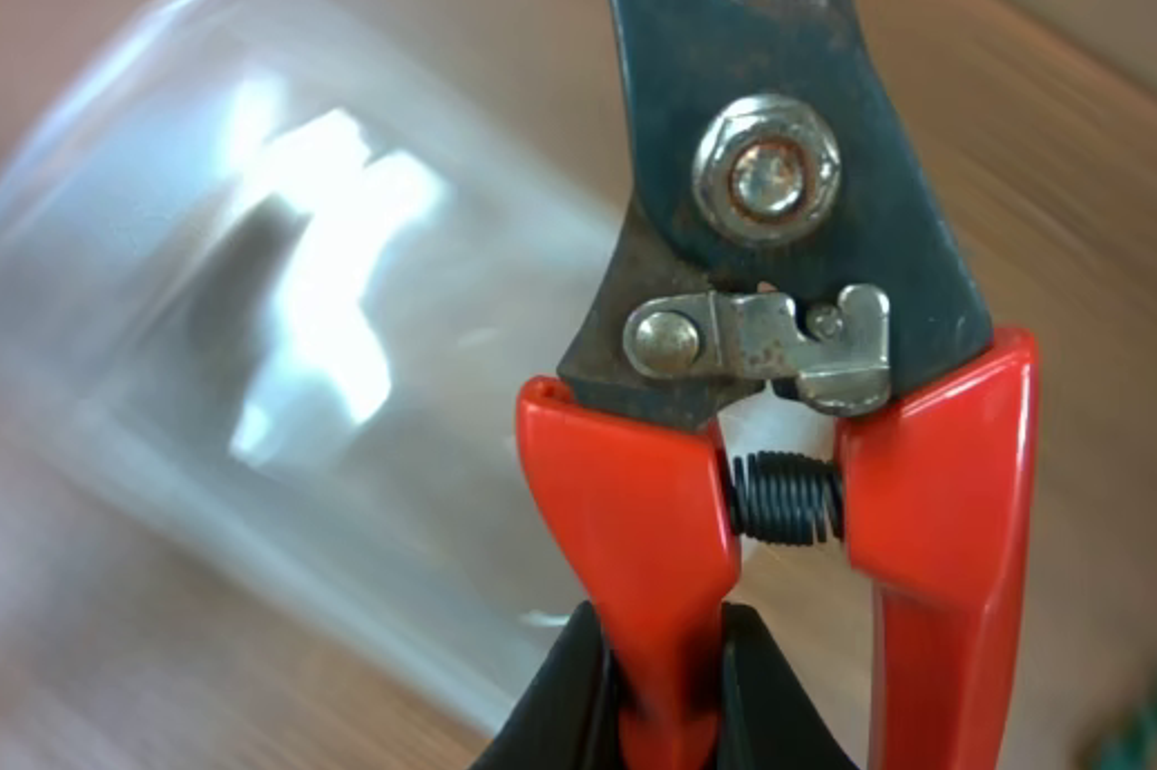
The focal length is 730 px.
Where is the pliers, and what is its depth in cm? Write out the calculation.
Position in the image: (789, 284)
Opposite edges: (564, 361), (1035, 416)
Apparent size = sqrt((1035 - 564)^2 + (416 - 361)^2) = 474 px
Real size: about 4.9 cm
Depth = focal length * real size / apparent size = 730 * 4.9 / 474 = 7.5 cm
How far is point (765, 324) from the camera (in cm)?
7.4
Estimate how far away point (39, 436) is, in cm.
35.8
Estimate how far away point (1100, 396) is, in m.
0.397
